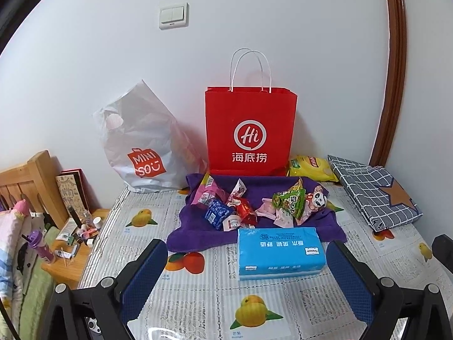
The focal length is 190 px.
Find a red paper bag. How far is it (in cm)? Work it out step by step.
Location: (250, 131)
Endpoints: (205, 122), (294, 122)
Apparent size = 294 − 205 = 89 px
Actual size ≈ 22.5 cm
Distance from the camera = focal length × actual size / apparent size = 190 × 22.5 / 89 = 48.0 cm
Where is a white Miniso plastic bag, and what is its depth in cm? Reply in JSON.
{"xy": [140, 144], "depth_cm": 40.3}
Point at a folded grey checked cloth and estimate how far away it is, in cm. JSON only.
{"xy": [376, 192], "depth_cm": 53.2}
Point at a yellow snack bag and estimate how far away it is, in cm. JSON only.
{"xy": [310, 167], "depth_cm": 59.3}
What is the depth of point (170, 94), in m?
0.51
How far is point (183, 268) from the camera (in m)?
0.33
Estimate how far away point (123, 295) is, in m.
0.06
